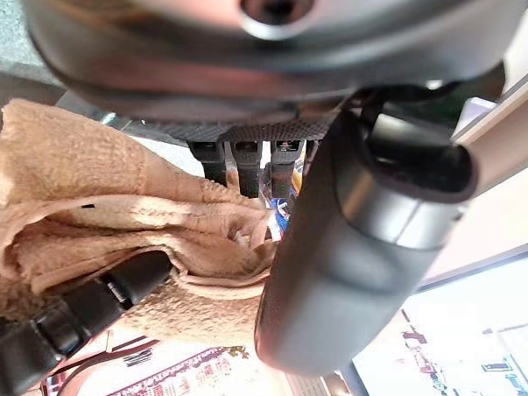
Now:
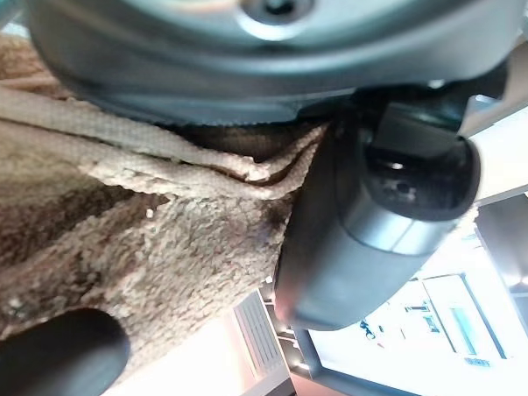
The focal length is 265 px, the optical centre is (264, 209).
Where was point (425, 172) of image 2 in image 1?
on the gripper
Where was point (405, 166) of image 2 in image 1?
on the gripper
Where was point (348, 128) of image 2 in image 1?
on the gripper
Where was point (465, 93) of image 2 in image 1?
on the gripper
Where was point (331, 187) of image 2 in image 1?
on the gripper
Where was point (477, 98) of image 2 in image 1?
on the gripper
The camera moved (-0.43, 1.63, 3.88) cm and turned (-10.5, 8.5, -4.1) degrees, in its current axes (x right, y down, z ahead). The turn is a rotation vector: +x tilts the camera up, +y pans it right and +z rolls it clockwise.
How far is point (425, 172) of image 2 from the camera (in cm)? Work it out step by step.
Same point in image 1: it moves with the camera, so can't triangulate
Depth ~ 6.0 cm
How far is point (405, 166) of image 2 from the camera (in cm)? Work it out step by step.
Same point in image 1: it moves with the camera, so can't triangulate
Depth ~ 6.0 cm
